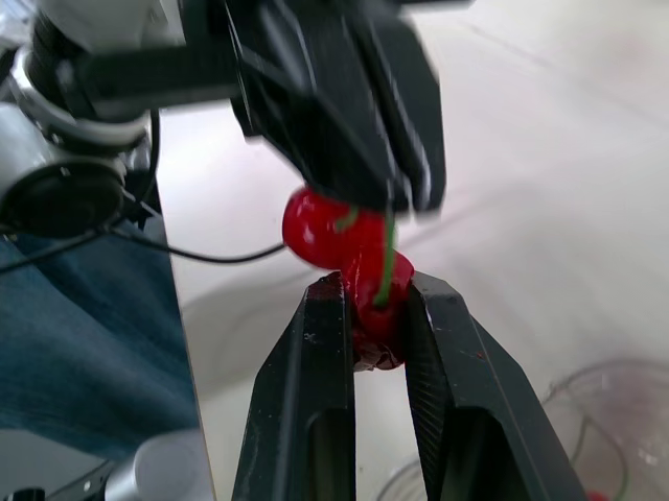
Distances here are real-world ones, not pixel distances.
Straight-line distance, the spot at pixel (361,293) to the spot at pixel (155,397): 652 millimetres.
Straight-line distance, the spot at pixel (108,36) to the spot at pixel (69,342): 473 millimetres.
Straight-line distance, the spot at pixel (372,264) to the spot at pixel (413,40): 43 millimetres.
